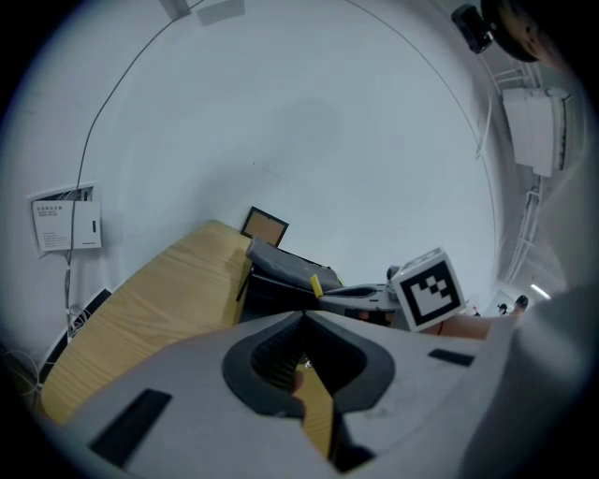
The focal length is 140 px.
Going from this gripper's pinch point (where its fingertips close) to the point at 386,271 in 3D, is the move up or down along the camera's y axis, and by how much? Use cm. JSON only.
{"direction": "down", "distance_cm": 12.9}

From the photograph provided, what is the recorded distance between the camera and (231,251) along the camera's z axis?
37.5cm

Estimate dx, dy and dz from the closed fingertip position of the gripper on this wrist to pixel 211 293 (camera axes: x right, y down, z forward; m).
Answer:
(-0.172, 0.046, 0.115)

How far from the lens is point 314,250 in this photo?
23.07 inches

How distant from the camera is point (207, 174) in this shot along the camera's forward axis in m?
0.416

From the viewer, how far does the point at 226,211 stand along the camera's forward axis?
18.66 inches

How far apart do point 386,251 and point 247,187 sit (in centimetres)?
69.5

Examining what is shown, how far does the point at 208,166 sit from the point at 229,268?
37.0 centimetres

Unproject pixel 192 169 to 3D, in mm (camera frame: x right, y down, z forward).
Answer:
(-382, -247, 399)

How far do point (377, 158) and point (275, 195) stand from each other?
1.443 feet

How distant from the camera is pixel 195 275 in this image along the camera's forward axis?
23.5cm

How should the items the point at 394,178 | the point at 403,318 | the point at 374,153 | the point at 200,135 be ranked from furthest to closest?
the point at 394,178 → the point at 374,153 → the point at 200,135 → the point at 403,318

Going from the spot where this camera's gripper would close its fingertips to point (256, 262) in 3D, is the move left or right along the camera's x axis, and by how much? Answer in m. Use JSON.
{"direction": "left", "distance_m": 0.084}

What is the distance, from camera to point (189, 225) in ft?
1.516

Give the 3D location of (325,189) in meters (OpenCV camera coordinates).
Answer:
(0.092, -0.186, 0.506)

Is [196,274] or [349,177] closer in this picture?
[196,274]

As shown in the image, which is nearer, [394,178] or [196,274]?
[196,274]

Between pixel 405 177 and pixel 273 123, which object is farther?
pixel 405 177

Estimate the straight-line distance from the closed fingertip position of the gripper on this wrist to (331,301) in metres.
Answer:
0.099

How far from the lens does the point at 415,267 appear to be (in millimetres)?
116

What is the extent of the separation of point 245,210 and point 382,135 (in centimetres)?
63.0

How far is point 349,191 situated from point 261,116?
42.1 centimetres

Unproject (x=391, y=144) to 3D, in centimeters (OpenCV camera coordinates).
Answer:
(39.0, -40.6, 47.6)

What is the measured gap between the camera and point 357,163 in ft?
1.599

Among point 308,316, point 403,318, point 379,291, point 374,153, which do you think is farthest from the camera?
point 374,153

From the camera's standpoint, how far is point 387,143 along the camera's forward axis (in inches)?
18.59

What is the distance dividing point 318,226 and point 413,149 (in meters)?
0.597
